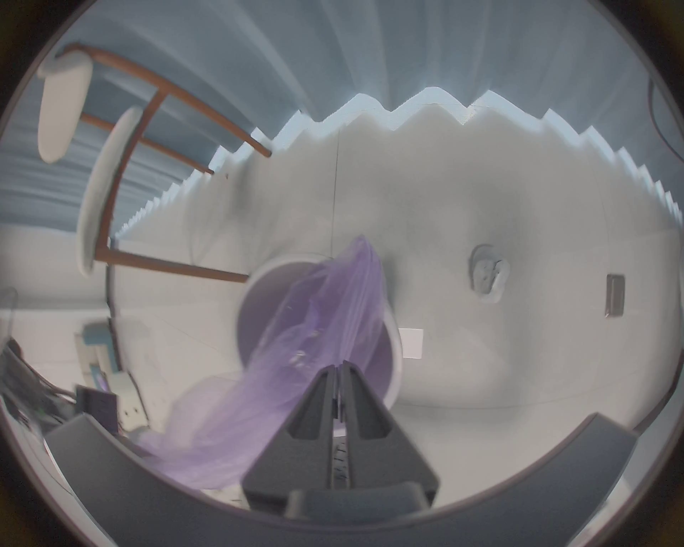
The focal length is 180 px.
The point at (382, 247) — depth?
I'd say 41.5 centimetres.
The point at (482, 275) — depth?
I'd say 29.3 centimetres.
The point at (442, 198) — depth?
I'd say 37.4 centimetres.
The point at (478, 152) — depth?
I'd say 34.3 centimetres.
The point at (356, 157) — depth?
I'd say 45.0 centimetres.
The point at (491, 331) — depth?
I'd say 32.1 centimetres.
